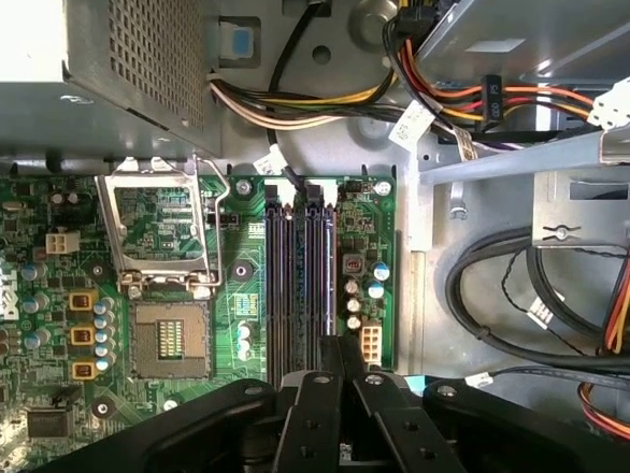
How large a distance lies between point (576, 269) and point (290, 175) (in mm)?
170

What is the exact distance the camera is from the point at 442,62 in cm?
17.9

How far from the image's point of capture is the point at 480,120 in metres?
0.199

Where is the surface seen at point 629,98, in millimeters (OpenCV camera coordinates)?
(88, -38, 118)

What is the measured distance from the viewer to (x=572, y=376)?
0.219m

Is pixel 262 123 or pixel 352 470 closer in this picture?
pixel 352 470

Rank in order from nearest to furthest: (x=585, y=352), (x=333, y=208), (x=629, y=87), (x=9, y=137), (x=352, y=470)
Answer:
1. (x=352, y=470)
2. (x=629, y=87)
3. (x=9, y=137)
4. (x=333, y=208)
5. (x=585, y=352)

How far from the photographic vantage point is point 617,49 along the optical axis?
0.553ft

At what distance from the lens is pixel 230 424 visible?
0.100 meters

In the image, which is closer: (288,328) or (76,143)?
(76,143)

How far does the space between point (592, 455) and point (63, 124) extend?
148 mm

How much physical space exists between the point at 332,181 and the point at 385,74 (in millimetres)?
68

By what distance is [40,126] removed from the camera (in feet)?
0.400

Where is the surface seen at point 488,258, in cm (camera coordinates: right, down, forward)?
(9.4, 1.2, 23.1)

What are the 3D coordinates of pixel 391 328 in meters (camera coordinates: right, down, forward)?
(0.041, 0.049, 0.228)

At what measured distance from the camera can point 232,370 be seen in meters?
0.227

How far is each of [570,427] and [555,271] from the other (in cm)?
17.1

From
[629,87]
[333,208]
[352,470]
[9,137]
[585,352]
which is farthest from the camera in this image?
[585,352]

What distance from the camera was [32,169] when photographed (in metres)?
0.220

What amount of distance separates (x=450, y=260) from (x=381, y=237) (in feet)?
0.155

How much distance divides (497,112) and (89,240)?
0.209m

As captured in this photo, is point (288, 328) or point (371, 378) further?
point (288, 328)

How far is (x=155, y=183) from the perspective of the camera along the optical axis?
0.194 meters
